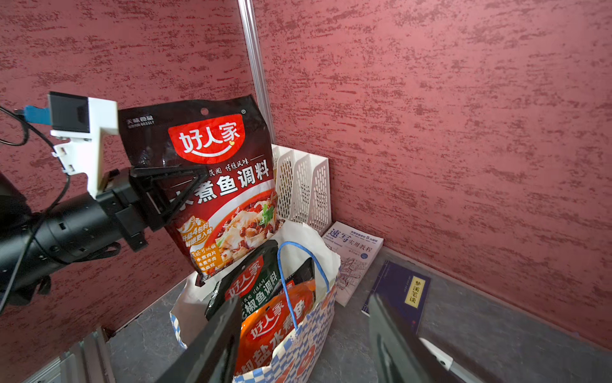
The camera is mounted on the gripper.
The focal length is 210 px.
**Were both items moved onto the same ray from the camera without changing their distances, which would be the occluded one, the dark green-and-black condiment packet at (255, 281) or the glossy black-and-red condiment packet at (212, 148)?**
the dark green-and-black condiment packet

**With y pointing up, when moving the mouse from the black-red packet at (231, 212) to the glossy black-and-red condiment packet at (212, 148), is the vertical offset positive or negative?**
positive

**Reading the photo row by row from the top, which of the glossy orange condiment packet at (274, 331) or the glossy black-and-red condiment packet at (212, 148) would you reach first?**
the glossy black-and-red condiment packet

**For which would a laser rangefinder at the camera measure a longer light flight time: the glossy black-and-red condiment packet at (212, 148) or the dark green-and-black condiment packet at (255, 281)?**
the dark green-and-black condiment packet

